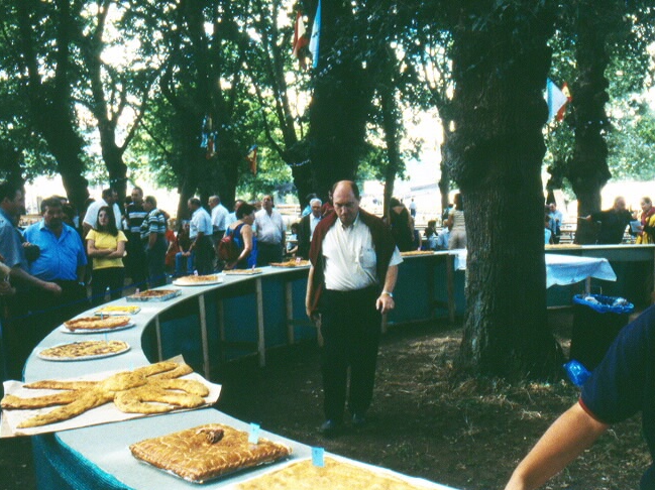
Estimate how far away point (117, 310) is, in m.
5.96
